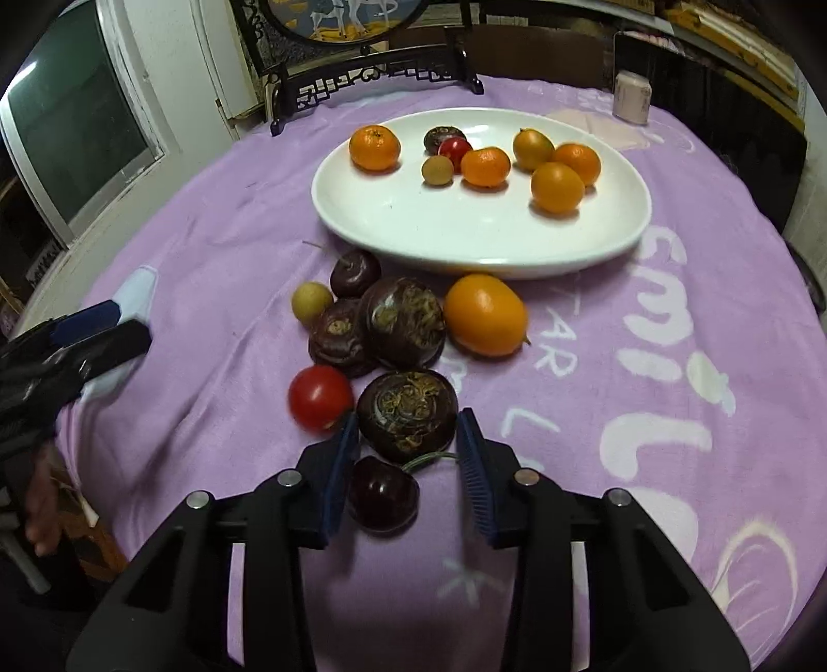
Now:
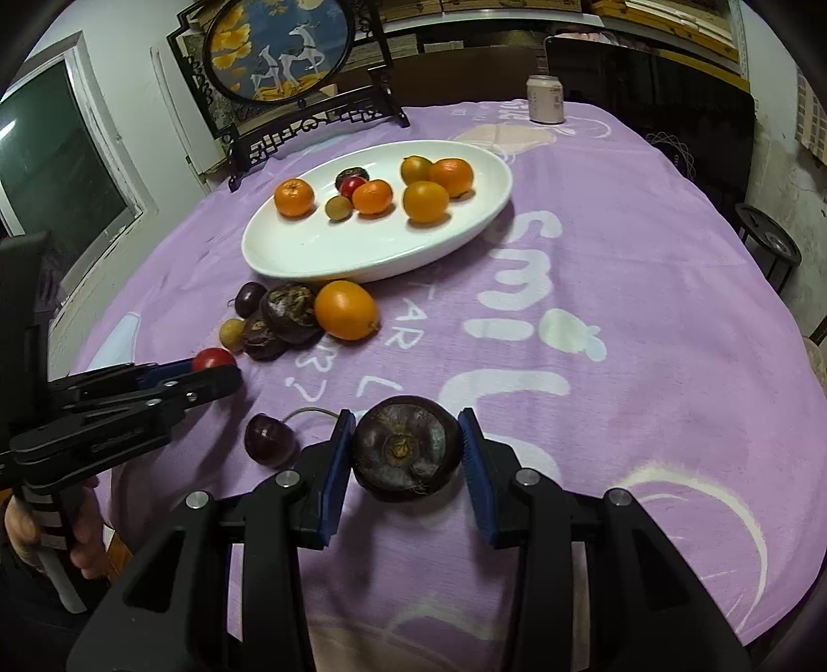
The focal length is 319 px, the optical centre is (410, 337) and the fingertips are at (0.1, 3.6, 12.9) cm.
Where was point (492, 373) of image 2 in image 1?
[649, 418]
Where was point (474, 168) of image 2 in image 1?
[601, 160]
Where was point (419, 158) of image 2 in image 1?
[537, 133]
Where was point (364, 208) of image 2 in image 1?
[476, 177]
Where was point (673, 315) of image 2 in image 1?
[773, 371]
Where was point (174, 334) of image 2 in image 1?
[208, 302]
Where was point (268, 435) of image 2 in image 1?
[387, 493]
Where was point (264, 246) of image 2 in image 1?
[343, 201]
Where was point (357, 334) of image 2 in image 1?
[501, 349]
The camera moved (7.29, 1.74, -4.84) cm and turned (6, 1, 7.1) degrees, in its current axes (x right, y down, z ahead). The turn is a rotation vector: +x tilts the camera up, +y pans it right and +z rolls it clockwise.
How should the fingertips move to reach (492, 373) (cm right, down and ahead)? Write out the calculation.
Same point in image 1: (649, 418)
Lens distortion: too large to triangulate
Depth by eye ≈ 16.2 cm
Right of the camera ≈ 4.3 cm
Down from the camera ≈ 1.9 cm
Offset = (right, down, depth) - fingertips = (4.3, 1.9, 16.2) - (0.1, 3.6, 12.9) = (4.2, -1.7, 3.3) cm
Between the fingers? no
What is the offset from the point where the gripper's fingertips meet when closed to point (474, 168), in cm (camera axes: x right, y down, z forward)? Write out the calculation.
Same point in image 1: (601, 160)
Lens distortion: too large to triangulate
Depth by eye ≈ 28.4 cm
Right of the camera ≈ 6.5 cm
Down from the camera ≈ -17.1 cm
Offset = (right, down, depth) - fingertips = (6.5, -17.1, 28.4) - (0.1, 3.6, 12.9) = (6.4, -20.7, 15.5) cm
Between the fingers? no
